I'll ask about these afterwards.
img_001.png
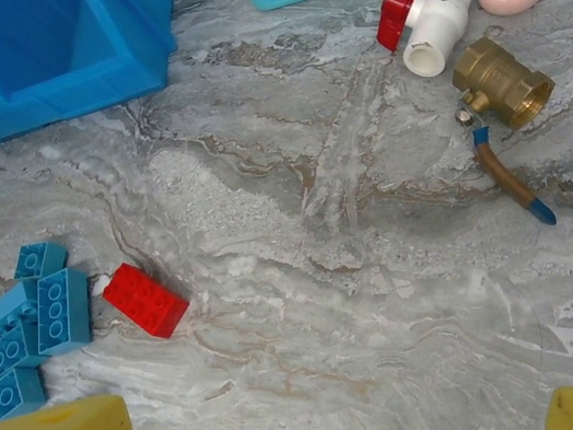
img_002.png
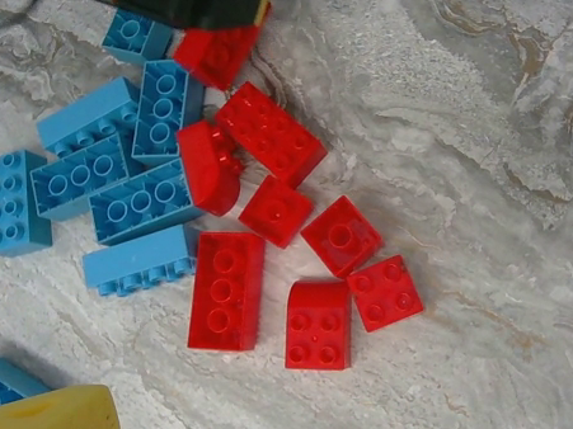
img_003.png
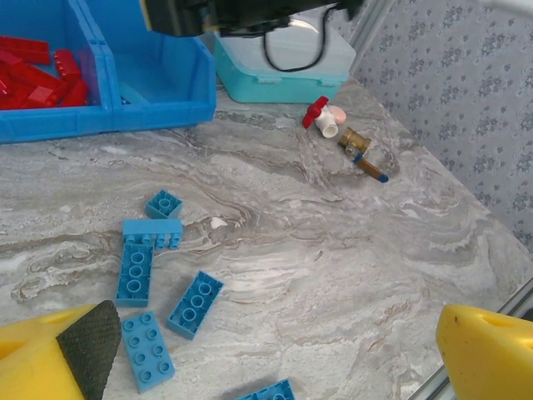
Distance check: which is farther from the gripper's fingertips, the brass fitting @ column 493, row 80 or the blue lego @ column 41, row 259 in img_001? the blue lego
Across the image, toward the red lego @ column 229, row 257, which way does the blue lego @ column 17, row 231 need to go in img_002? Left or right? right
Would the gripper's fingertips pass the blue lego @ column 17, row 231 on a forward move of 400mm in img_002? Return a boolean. true
